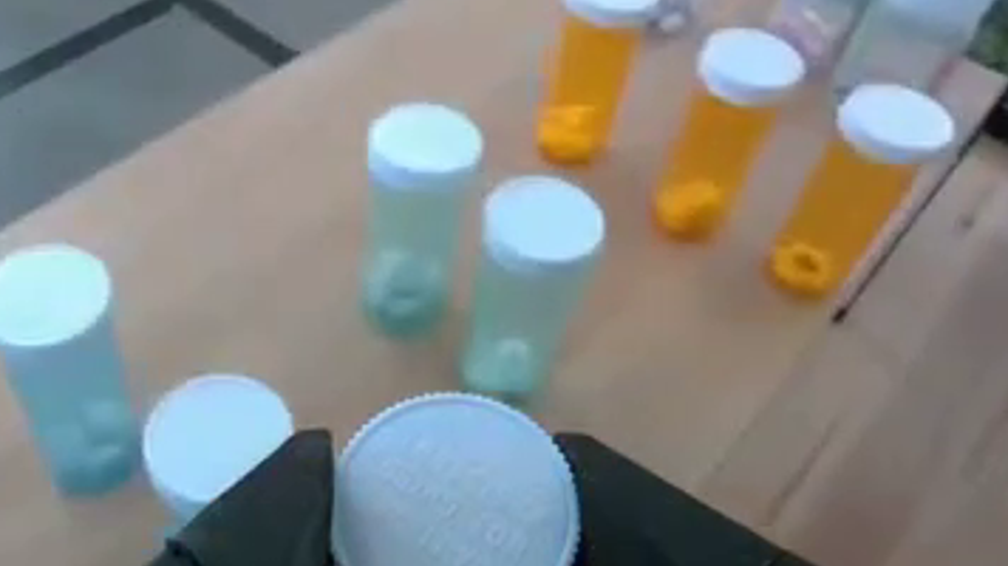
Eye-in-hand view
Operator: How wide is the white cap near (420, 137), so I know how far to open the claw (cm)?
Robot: 2.6
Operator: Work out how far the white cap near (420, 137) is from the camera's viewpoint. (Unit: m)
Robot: 0.217
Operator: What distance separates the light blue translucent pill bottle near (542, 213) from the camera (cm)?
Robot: 20.8
